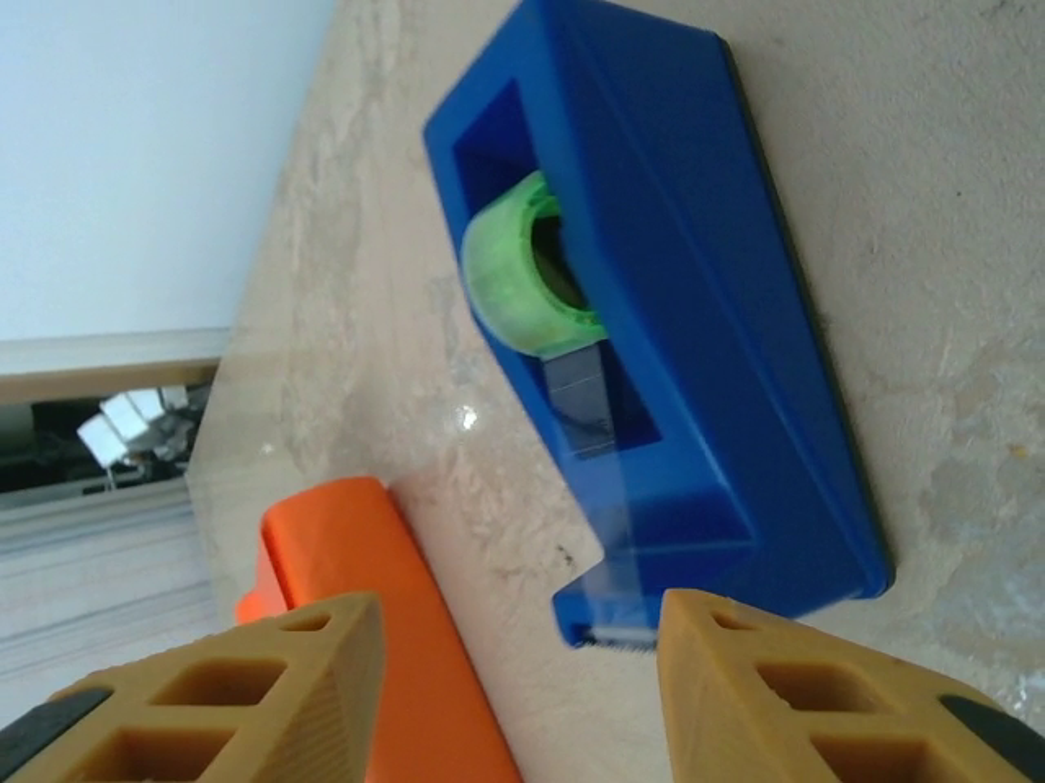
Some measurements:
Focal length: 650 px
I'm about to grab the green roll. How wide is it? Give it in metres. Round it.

0.02 m

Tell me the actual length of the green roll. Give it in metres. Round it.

0.04 m

